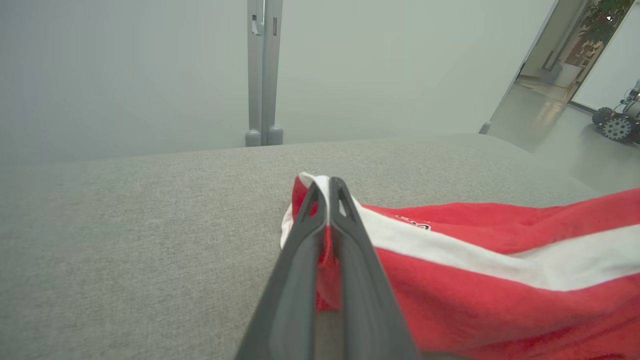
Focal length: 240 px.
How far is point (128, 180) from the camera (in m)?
0.244
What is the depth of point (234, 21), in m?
0.488
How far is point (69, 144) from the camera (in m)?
0.480
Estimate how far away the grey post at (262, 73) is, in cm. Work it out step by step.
Real size: about 7.0 cm
Endpoints: (248, 73), (277, 73)
Size in pixels = 277 - 248 = 29 px
Depth = focal length * real size / size in pixels = 240 * 7.0 / 29 = 57.9 cm
